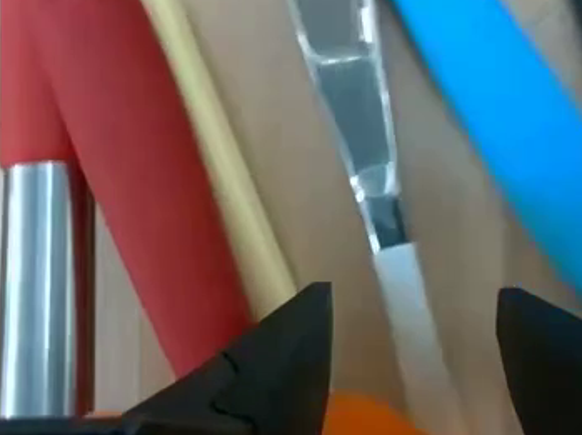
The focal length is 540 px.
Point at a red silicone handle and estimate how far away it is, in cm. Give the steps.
Location: (92, 35)
Edge pixels: (76, 149), (182, 108)
Size in the image = √((182 − 76)² + (149 − 108)²) = 114 px
Physical size ≈ 2.3 cm
Distance = focal length × physical size ÷ size in the image = 540 × 2.3 ÷ 114 = 10.9 cm
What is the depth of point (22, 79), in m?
0.11
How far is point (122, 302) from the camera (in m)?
0.13
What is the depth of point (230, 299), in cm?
11.1
